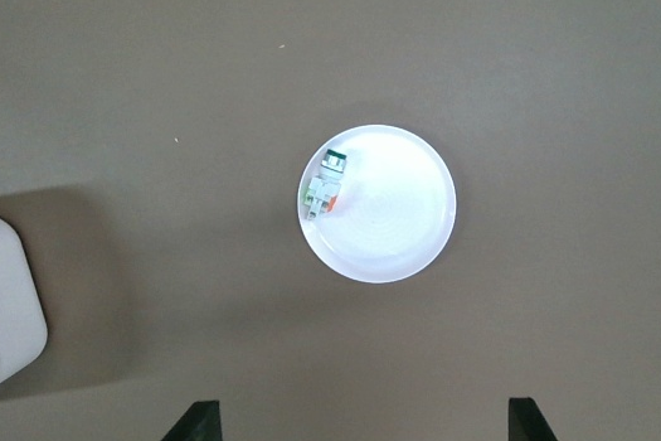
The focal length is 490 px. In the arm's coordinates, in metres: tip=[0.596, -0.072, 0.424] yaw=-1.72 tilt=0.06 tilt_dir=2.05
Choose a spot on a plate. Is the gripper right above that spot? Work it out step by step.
Plate: pixel (389, 222)
Spot straight below the gripper: (401, 227)
Gap right in the image ≈ -0.014 m
Gap up in the image ≈ 0.006 m
Image right, in the arm's axes = (cos(yaw), sin(yaw)) = (cos(-1.72), sin(-1.72)) = (-0.149, -0.989)
Image up, in the arm's axes = (-sin(yaw), cos(yaw)) = (0.989, -0.149)
Move = gap right × image right + gap up × image up = -0.014 × (-0.149, -0.989) + 0.006 × (0.989, -0.149) = (0.008, 0.013) m
Goal = tip + move = (0.596, -0.072) + (0.008, 0.013) = (0.604, -0.059) m
Distance to move = √(0.008² + 0.013²) = 0.015 m
Lined up (within 0.02 m)? 0.015 < 0.02, so yes
